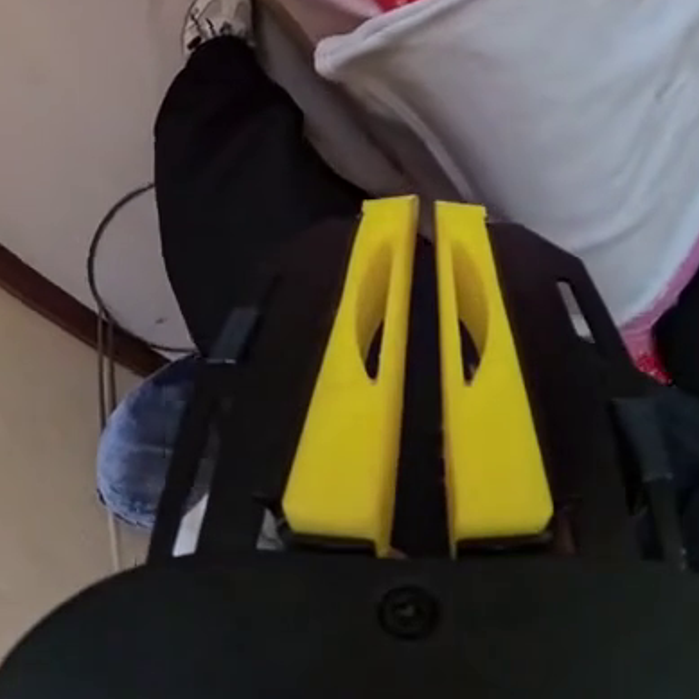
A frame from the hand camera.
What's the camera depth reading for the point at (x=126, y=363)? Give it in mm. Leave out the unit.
993

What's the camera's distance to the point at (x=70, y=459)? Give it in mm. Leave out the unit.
719

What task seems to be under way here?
It may be handling or sorting clothes, though the gripper isn't clearly holding anything.

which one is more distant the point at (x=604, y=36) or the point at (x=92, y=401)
point at (x=92, y=401)

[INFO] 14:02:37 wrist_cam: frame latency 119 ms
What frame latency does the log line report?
The log line reports a frame latency of 119 ms.

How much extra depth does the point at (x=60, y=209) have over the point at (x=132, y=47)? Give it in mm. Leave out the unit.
140

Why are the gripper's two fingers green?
They're yellow, not green.

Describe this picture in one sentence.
A black gripper with two yellow fingers is in front of a jumble of fabric items, including black, white, pink and blue pieces, with a thin dark cable at the left.

